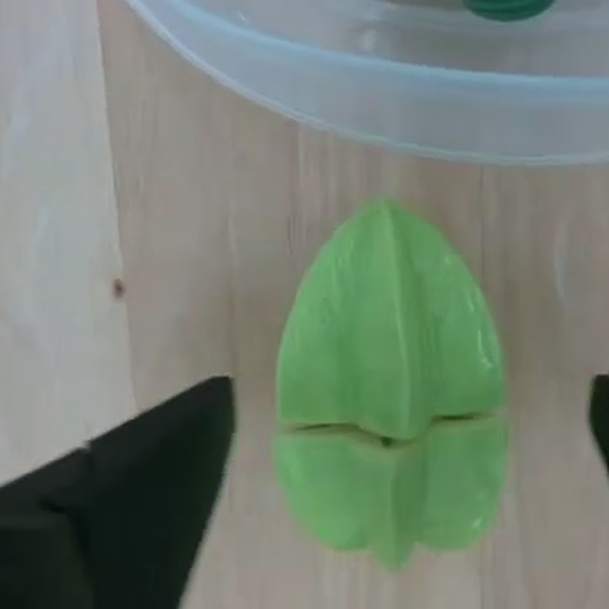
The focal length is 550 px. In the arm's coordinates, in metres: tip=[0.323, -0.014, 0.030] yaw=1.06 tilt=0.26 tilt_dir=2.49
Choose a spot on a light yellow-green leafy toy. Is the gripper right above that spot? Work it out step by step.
Light yellow-green leafy toy: at (391, 383)
Where the gripper would land: (418, 405)
Offset right in the image ≈ -0.006 m
Offset up in the image ≈ 0.005 m
Image right, in the arm's axes = (cos(yaw), sin(yaw)) = (cos(1.06), sin(1.06)) = (0.489, 0.872)
Image up, in the arm's axes = (-sin(yaw), cos(yaw)) = (-0.872, 0.489)
Move = offset right × image right + offset up × image up = -0.006 × (0.489, 0.872) + 0.005 × (-0.872, 0.489) = (-0.007, -0.003) m
Goal = tip + move = (0.323, -0.014) + (-0.007, -0.003) = (0.316, -0.017) m
Length of the move = √((-0.007)² + (-0.003)²) = 0.008 m
Lined up (within 0.02 m)? 0.008 < 0.02, so yes
